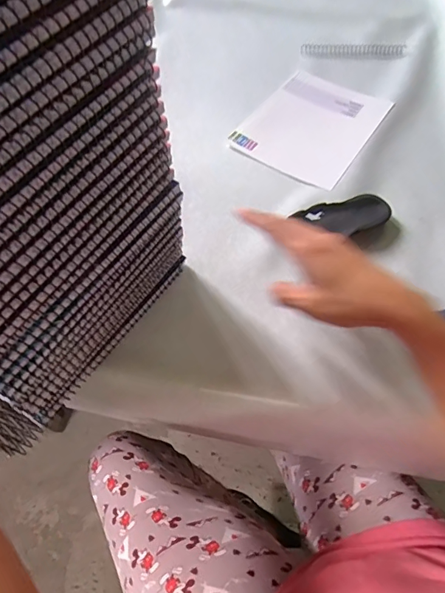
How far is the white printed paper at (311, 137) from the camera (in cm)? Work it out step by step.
Opposite edges: (228, 140), (393, 105)
Actual size ≈ 21.7 cm
Apparent size = √((393 − 228)² + (140 − 105)²) = 169 px
Focal length ≈ 420 px
Depth = focal length × actual size ÷ apparent size = 420 × 21.7 ÷ 169 = 53.9 cm
